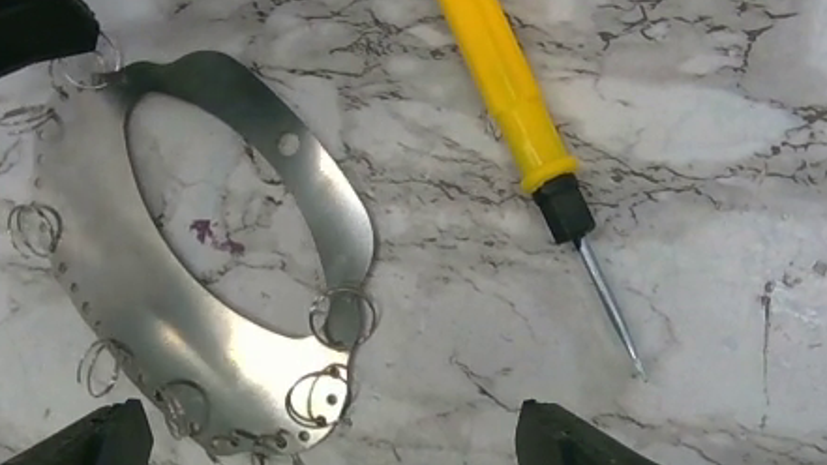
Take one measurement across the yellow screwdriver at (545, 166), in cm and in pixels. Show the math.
Physical size ~ 1.6 cm
Edge pixels: (522, 178), (569, 155)
Apparent size = sqrt((569 - 522)**2 + (178 - 155)**2) = 52 px
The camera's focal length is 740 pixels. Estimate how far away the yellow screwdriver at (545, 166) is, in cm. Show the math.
Distance = focal length * physical size / apparent size = 740 * 1.6 / 52 = 22.8 cm
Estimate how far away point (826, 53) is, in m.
0.211
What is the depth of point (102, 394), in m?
0.300
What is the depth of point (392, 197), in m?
0.255
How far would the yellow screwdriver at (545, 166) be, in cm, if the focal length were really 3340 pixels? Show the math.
Distance = focal length * physical size / apparent size = 3340 * 1.6 / 52 = 102.8 cm
